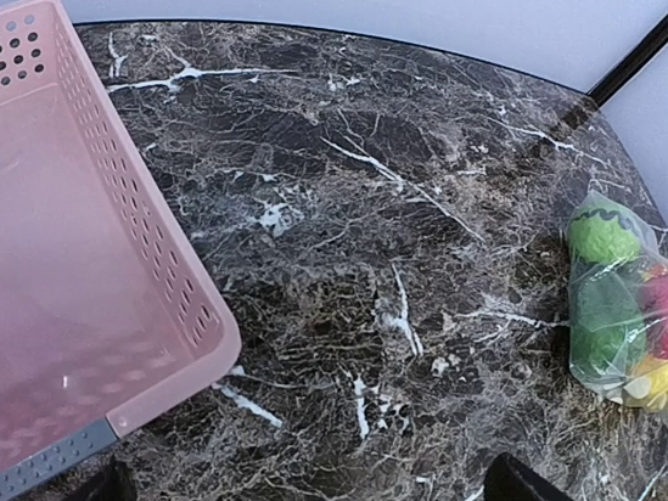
Which side border of the image, right or left, has less space between it and the basket at pixel x=76, y=315?
Left.
Gust hitting the green ball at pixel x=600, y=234 on its outward-facing side: would it move left or right in the photo?
Left.
